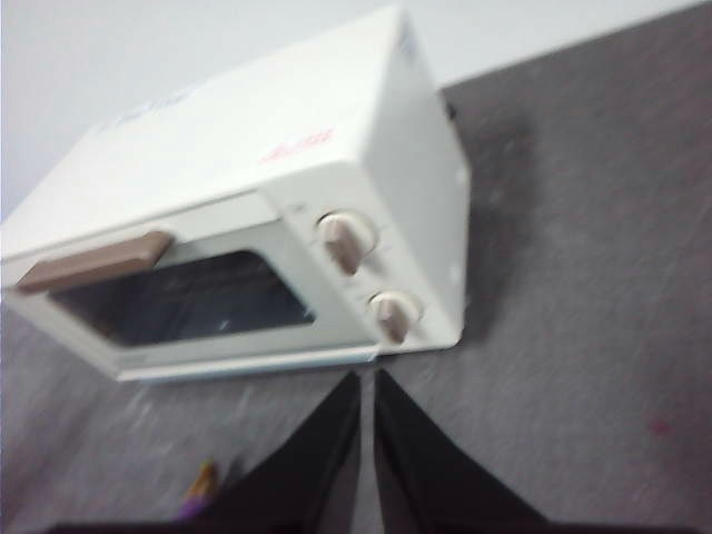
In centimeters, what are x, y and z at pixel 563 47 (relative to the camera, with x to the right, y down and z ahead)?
(25.4, -28.0, 64.5)

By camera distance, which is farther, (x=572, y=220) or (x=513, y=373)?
(x=572, y=220)

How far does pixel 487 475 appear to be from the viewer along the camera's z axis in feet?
0.243

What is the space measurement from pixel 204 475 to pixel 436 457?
375 mm

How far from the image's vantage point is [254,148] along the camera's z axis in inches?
12.20

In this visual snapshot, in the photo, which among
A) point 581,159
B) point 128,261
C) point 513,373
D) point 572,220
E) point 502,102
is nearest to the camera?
point 128,261

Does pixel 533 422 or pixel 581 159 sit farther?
pixel 581 159

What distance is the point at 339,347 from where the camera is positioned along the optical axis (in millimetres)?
400

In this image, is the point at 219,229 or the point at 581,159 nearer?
the point at 219,229

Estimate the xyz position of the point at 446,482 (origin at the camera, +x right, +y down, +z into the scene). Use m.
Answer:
(0.012, 0.032, 0.073)

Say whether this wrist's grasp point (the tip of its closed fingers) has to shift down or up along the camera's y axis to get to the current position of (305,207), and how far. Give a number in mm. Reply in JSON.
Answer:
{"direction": "up", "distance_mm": 63}

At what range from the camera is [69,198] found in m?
0.399

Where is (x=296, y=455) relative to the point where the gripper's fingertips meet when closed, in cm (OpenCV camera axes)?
(-1.2, 0.1, -4.2)

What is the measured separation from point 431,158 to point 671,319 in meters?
0.199

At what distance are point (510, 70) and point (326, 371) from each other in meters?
0.472

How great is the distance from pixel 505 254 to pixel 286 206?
231 mm

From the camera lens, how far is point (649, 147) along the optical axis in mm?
459

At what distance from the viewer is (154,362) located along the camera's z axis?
477 mm

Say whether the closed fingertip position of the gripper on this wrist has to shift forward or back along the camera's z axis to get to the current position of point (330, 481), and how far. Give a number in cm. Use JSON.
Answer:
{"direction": "back", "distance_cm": 4.7}

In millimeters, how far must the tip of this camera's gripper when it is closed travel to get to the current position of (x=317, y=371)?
328

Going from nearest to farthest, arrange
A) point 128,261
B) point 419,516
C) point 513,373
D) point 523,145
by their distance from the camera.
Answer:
point 419,516, point 128,261, point 513,373, point 523,145

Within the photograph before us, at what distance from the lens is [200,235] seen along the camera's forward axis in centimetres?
32.0

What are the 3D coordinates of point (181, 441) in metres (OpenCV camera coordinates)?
(-0.165, 0.159, 0.455)

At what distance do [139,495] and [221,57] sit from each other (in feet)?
1.923

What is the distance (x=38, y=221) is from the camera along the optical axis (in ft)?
1.290

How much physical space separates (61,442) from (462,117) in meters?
0.588

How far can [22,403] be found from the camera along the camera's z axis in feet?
2.011
